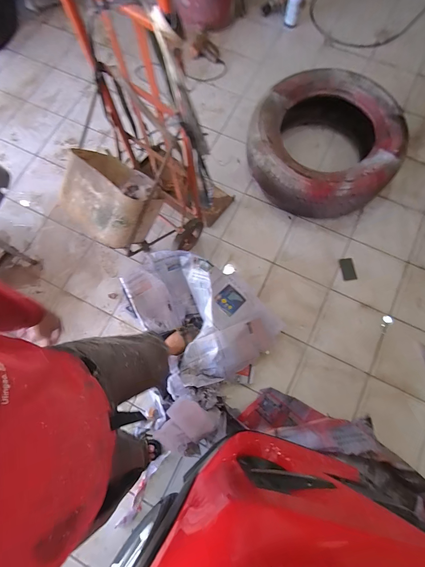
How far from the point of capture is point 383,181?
1310mm

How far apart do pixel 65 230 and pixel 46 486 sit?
1454 mm

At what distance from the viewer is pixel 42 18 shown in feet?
5.809

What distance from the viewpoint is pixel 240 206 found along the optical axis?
1.471 meters

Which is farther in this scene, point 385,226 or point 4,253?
point 385,226

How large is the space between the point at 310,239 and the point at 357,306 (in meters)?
0.398

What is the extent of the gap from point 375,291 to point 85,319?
1420mm

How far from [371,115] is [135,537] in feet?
6.745

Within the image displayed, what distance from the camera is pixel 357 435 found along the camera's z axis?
1142 millimetres

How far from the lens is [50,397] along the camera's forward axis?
0.997ft

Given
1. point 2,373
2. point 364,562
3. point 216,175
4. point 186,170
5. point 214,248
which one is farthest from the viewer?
point 216,175

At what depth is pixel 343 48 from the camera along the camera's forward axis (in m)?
1.722

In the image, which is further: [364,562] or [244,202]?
[244,202]

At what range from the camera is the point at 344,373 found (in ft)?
4.136

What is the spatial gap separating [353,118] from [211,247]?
1298mm

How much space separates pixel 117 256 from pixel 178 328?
50.5 centimetres

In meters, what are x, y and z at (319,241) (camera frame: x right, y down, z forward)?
(0.544, -0.212, 1.411)

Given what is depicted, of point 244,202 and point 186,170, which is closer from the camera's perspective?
point 186,170

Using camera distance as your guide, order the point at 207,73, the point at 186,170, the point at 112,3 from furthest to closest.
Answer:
1. the point at 207,73
2. the point at 186,170
3. the point at 112,3

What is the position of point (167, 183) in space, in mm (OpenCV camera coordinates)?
(-238, -532, 1476)

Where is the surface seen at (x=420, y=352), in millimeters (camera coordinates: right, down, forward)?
(951, 315, 1271)

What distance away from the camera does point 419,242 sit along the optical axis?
1435 mm

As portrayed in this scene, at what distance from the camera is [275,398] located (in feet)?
3.986
